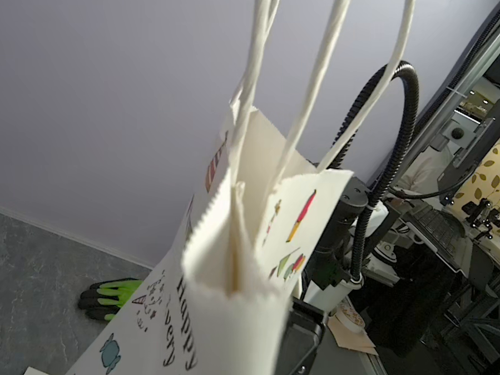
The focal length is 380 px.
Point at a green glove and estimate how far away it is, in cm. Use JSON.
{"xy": [110, 296], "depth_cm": 71.0}
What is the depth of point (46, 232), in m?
0.783
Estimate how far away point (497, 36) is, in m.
0.714
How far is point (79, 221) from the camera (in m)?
0.819
